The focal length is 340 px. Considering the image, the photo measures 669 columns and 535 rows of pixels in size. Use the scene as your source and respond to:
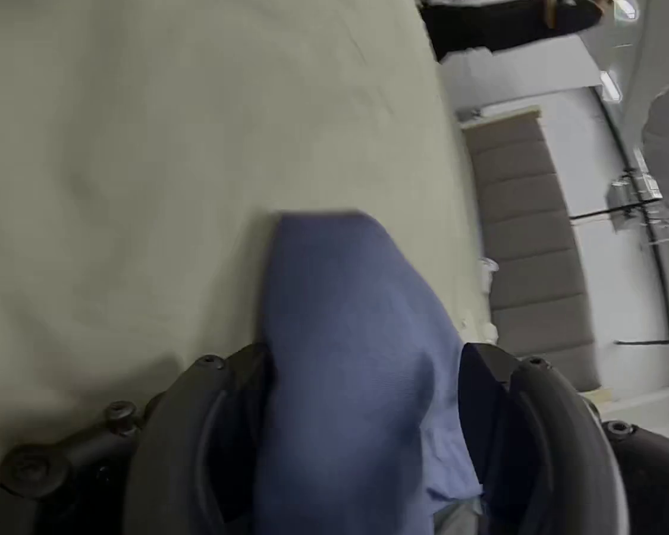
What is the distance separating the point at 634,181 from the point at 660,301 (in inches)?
100.58

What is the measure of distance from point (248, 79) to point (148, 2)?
0.046 m

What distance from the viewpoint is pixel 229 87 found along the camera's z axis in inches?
3.73

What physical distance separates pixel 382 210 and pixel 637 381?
795.2 centimetres

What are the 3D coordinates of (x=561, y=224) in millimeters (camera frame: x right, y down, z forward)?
(770, -119, 973)

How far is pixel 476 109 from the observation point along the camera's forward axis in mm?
2546

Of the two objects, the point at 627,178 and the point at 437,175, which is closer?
the point at 437,175

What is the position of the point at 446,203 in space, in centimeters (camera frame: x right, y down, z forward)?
(17.5, -9.7, 50.0)

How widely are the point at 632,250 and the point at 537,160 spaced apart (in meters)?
6.591

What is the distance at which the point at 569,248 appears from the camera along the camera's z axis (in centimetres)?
94.0

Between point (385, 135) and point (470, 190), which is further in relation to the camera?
point (470, 190)

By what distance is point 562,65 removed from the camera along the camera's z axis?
85.45 inches

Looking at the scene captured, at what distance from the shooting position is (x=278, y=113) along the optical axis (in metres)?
0.119

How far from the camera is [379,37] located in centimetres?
28.0

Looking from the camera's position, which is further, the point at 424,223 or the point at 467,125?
the point at 467,125

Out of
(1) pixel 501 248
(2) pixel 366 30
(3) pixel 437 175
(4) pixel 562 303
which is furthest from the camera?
(1) pixel 501 248

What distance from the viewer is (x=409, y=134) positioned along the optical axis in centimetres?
33.0

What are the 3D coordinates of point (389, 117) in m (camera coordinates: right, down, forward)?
(0.046, -0.128, 0.267)

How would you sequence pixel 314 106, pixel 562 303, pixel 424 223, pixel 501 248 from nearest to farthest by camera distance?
pixel 314 106
pixel 424 223
pixel 562 303
pixel 501 248

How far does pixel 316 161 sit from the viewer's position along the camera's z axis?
14.3cm

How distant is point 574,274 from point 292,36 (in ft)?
3.680

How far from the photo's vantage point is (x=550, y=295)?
3.066 ft

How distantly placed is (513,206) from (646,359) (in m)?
6.971
